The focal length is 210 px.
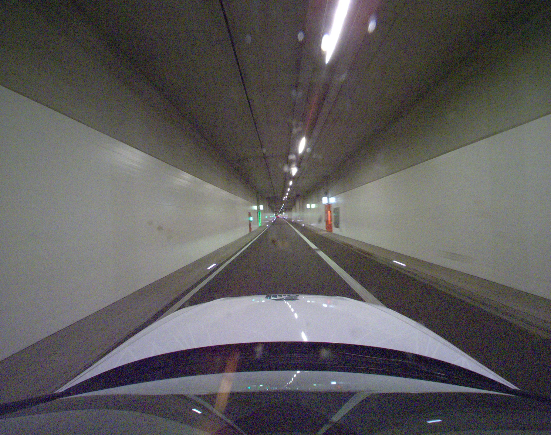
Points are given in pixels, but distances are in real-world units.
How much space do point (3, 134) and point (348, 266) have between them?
6885 millimetres

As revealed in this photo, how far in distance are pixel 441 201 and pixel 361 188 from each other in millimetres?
5532

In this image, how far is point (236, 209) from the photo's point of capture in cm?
1435

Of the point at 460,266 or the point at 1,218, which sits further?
the point at 460,266

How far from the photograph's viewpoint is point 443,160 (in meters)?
5.49

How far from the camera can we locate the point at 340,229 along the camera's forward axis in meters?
15.6

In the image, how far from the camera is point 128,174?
4.21 m

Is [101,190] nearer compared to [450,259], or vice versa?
[101,190]

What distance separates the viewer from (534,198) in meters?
3.59

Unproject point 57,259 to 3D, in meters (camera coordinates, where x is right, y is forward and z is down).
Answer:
(-3.05, 2.84, 0.59)

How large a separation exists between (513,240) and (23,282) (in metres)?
7.68

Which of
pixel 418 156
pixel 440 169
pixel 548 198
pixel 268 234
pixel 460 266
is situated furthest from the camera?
pixel 268 234

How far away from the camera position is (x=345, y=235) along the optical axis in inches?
562

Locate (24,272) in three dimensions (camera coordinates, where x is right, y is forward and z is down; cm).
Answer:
(-306, 247, 66)

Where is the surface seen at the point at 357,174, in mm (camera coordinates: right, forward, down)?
(4387, 11541, -2285)

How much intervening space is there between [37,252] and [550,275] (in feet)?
24.9

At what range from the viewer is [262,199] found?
35.7 meters

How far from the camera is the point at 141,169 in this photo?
4.62m

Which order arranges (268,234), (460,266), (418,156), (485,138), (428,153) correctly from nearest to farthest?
(485,138), (460,266), (428,153), (418,156), (268,234)

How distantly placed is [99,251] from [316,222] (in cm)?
2371

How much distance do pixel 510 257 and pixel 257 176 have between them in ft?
50.2

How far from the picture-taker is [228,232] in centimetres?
1206

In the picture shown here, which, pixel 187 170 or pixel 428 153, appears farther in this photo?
pixel 187 170
